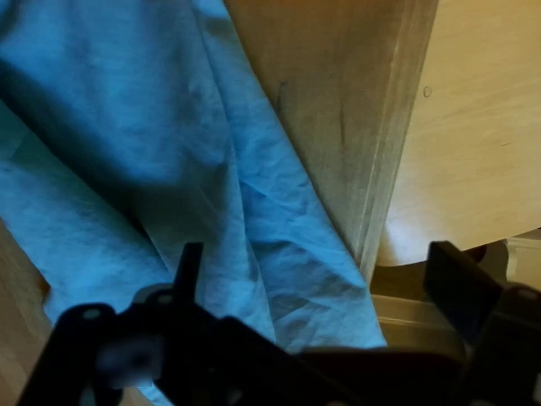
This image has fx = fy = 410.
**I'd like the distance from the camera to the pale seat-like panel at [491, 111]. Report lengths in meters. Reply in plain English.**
Looks like 0.543 m.

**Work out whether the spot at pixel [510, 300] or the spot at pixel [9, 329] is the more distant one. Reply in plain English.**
Farther: the spot at pixel [9, 329]

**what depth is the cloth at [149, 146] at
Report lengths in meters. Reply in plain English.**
The depth is 0.202 m.

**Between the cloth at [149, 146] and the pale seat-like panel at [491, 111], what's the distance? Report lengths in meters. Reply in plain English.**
0.488 m

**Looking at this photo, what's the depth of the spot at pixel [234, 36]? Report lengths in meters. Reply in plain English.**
The spot at pixel [234, 36] sits about 0.181 m away.

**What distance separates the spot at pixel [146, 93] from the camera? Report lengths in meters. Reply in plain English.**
Roughly 0.184 m.

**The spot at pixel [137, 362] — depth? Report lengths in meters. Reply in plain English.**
About 0.111 m from the camera.

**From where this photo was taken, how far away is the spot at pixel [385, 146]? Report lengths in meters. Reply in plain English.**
Somewhere near 0.212 m.

